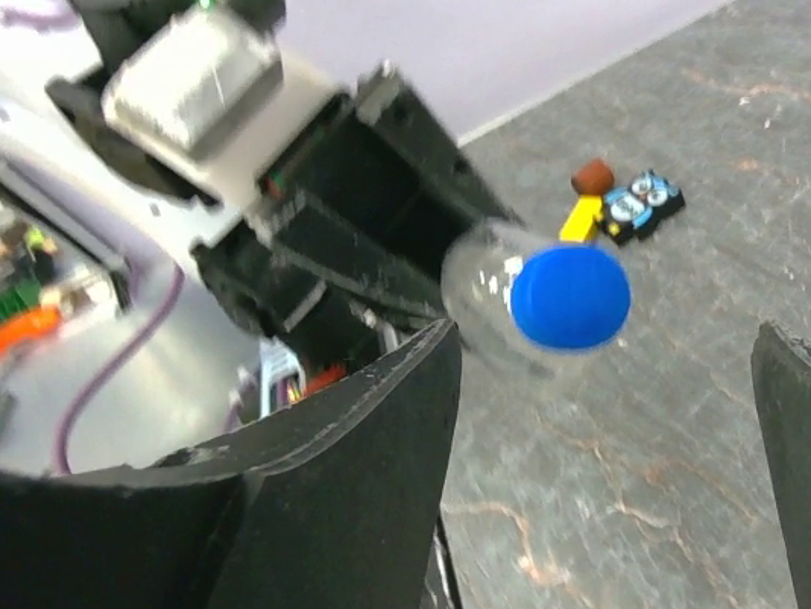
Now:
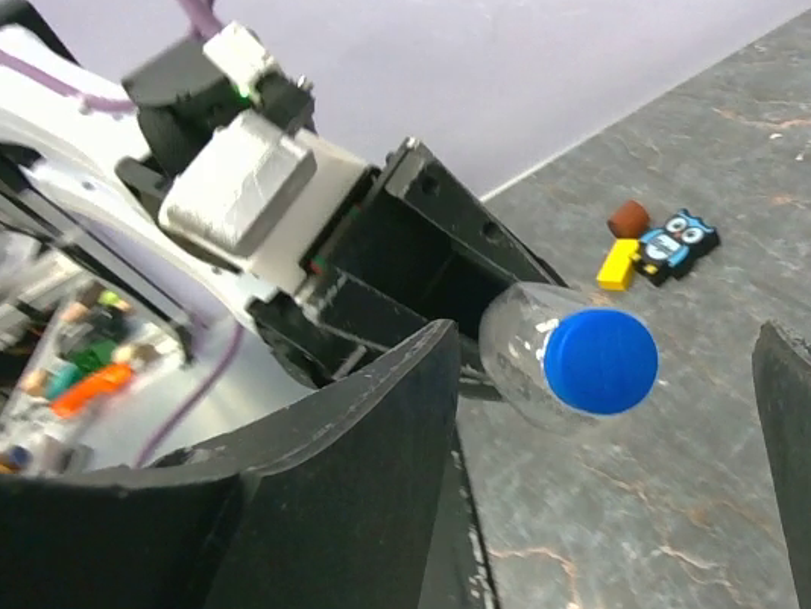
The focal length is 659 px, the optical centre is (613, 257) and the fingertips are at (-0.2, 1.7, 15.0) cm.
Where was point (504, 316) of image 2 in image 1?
[470, 255]
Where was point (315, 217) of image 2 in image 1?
[277, 134]
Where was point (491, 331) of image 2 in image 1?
[454, 271]
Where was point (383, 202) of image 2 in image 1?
[351, 128]
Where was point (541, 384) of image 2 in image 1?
[505, 329]
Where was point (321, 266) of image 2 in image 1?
[279, 186]
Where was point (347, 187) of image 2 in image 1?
[314, 106]
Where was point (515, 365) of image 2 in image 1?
[478, 311]
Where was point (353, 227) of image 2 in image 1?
[317, 149]
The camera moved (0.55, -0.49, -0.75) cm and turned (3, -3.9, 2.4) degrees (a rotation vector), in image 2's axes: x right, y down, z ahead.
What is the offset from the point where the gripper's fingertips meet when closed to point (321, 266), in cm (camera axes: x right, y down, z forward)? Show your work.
Match in image 1: (279, 186)
Lens distortion: too large to triangulate
Depth ≈ 24.6 cm
Right of the camera = (x - centre x) × depth / focal length = (321 - 613) × 24.6 / 659 = -10.9 cm
Down from the camera = (y - centre y) × depth / focal length = (266 - 257) × 24.6 / 659 = 0.3 cm
From the fingertips = (right, down, depth) - fingertips = (-10.9, 0.3, 24.6) - (-0.2, 1.7, 15.0) = (-10.7, -1.4, 9.6) cm
Between the fingers? no
